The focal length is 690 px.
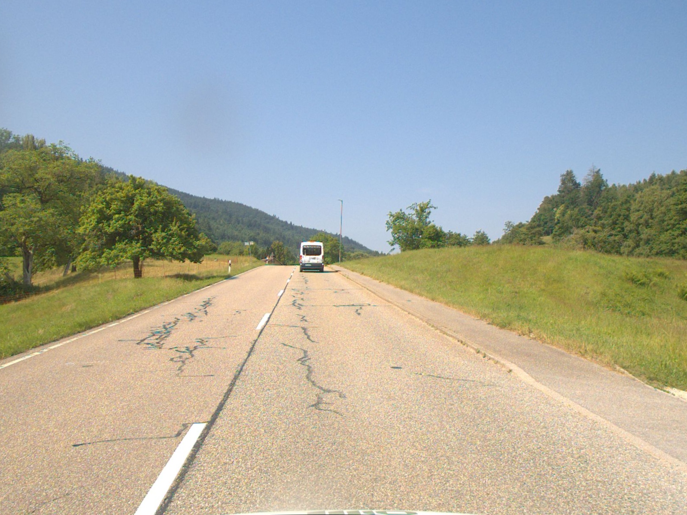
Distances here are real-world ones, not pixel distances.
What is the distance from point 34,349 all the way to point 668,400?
10173mm

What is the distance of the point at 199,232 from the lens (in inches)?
1671

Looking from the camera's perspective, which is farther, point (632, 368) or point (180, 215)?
point (180, 215)

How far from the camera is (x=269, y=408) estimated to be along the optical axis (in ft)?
23.0

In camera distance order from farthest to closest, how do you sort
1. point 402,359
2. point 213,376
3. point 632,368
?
1. point 402,359
2. point 632,368
3. point 213,376

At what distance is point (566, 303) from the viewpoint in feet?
68.5

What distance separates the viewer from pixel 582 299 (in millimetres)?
22549

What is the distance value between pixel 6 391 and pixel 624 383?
7705 mm

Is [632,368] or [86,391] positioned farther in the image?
[632,368]

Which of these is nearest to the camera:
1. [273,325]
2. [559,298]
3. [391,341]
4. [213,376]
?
[213,376]

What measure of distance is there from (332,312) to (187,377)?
10274mm

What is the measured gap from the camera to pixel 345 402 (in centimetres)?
754

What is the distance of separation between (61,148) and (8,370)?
50769 mm

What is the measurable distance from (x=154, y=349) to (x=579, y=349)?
7052 mm

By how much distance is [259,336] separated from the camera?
43.6ft

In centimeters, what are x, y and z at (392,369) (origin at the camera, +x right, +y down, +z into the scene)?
(68, 149, 966)

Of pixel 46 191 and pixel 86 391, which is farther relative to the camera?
pixel 46 191

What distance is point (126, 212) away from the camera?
42.7 meters

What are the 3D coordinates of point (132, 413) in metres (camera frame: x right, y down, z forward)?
(-2.13, 1.50, 6.96)

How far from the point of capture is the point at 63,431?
249 inches

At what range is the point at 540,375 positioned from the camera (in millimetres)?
9218

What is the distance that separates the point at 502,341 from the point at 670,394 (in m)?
4.34

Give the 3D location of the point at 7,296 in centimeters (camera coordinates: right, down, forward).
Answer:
(-2609, 290, 5321)
